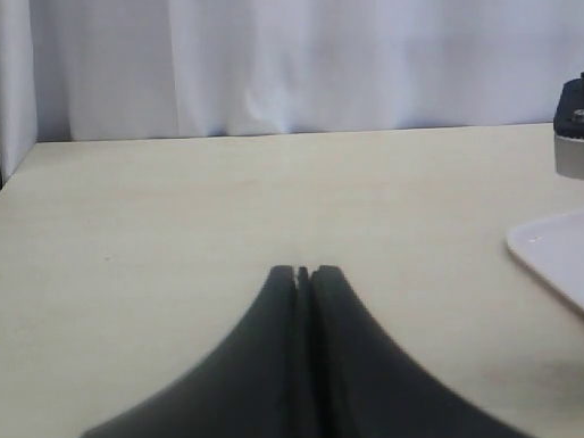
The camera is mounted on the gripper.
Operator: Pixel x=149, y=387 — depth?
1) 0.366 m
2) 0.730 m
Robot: 1
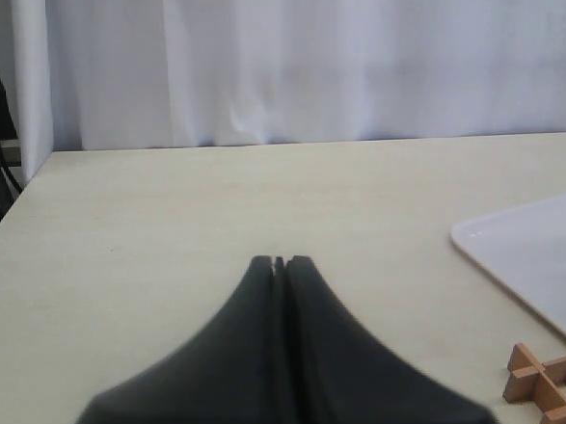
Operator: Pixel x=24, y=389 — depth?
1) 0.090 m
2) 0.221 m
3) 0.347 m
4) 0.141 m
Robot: 3
